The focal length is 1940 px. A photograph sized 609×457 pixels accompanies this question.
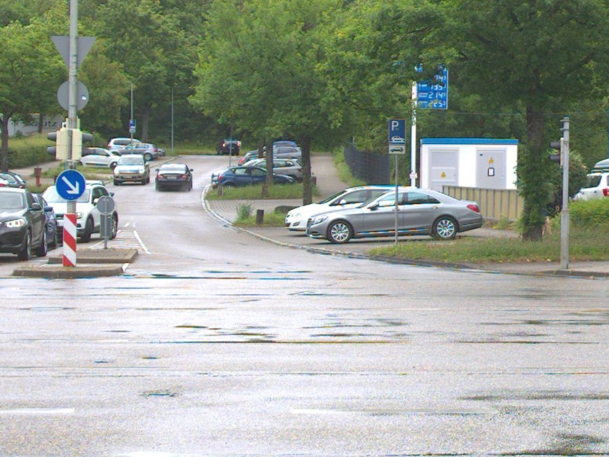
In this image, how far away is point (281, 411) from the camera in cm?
1385

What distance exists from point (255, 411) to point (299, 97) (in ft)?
179

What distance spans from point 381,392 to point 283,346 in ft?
16.1

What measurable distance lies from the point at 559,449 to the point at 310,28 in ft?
190

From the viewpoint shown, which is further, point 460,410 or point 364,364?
point 364,364

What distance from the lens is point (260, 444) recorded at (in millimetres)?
12198

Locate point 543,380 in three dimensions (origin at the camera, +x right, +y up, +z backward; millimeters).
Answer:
(2014, -1268, -16281)

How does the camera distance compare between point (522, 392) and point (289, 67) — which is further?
point (289, 67)

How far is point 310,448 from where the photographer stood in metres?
12.0

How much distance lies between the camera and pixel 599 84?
45560 millimetres

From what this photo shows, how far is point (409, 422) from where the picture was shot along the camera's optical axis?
13.2m

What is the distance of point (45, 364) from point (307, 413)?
14.3 ft

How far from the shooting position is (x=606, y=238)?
44.0 meters

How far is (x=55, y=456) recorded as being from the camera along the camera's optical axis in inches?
450

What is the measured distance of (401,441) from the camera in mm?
12200

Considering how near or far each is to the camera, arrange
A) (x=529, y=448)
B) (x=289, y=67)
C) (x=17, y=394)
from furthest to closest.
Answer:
(x=289, y=67) → (x=17, y=394) → (x=529, y=448)

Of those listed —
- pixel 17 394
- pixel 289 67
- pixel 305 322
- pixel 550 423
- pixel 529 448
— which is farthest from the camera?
pixel 289 67

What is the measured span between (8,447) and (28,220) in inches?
1222

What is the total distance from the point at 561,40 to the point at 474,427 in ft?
95.6

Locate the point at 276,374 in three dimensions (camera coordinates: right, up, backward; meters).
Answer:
(-0.24, -1.25, -16.81)

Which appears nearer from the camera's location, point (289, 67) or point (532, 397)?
point (532, 397)

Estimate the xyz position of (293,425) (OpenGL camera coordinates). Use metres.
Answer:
(-0.07, -1.32, -13.09)

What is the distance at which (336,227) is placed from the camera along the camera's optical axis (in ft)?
181
